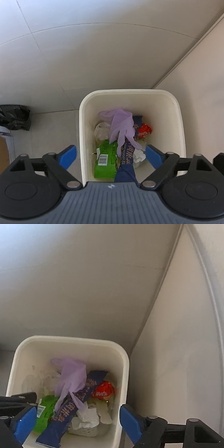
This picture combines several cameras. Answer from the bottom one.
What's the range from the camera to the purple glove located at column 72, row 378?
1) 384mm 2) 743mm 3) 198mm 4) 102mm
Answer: 1) 384mm
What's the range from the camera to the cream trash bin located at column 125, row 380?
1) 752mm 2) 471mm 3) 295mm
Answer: 3) 295mm
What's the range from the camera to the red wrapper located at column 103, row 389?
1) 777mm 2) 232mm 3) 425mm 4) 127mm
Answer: 3) 425mm
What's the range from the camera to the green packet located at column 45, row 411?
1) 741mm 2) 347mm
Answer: 2) 347mm
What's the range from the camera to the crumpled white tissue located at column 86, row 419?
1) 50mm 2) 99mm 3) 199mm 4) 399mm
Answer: 4) 399mm
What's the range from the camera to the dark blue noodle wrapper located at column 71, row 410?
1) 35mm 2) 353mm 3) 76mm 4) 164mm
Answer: 2) 353mm
